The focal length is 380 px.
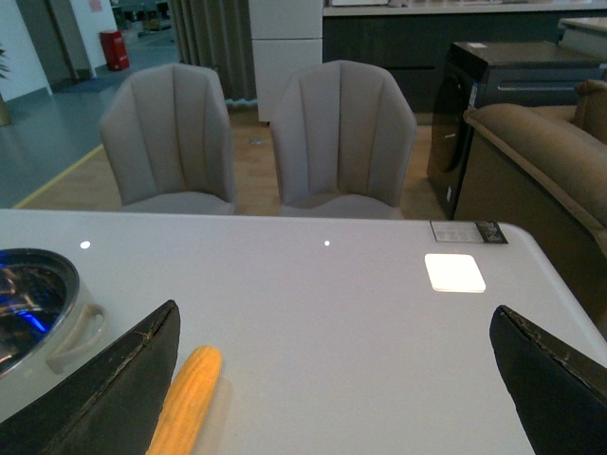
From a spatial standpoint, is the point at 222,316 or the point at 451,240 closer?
the point at 222,316

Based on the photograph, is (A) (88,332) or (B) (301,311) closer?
(A) (88,332)

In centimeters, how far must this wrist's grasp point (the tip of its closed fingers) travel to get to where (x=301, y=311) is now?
49.2

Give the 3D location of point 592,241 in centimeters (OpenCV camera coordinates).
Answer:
(74.9, 2.4, 97.1)

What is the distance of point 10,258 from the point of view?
46.7 cm

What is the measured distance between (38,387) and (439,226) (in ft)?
2.29

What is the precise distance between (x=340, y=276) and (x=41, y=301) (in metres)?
0.44

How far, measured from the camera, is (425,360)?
502 millimetres

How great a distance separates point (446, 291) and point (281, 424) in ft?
1.14

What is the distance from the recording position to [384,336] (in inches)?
21.15

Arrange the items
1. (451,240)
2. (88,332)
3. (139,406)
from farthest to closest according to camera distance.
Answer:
(451,240) > (88,332) > (139,406)

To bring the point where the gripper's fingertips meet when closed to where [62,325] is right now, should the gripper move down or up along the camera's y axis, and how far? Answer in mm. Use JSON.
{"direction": "down", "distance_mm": 71}

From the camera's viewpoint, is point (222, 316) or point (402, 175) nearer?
point (222, 316)

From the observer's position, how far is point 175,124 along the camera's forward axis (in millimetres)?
1241

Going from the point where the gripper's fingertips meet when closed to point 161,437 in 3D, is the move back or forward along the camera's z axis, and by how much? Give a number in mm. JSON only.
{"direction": "forward", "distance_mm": 256}

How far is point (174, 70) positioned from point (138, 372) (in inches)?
50.24

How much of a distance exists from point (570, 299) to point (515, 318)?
65.1 centimetres

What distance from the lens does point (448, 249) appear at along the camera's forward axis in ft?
2.35

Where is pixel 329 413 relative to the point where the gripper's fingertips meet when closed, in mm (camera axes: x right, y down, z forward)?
(22, 189, 336)

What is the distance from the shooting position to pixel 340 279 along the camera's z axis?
2.130ft

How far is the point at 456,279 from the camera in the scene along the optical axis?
64.5 cm

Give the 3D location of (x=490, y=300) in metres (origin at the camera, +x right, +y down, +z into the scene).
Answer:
(0.301, 0.110, 0.605)

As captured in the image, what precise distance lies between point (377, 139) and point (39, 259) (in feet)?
3.06

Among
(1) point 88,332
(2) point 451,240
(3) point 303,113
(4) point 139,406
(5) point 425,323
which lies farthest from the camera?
(3) point 303,113

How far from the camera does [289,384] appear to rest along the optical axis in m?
0.47

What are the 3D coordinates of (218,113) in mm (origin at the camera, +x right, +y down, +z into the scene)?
(-266, -372, 1179)

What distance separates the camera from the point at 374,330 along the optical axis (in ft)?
1.80
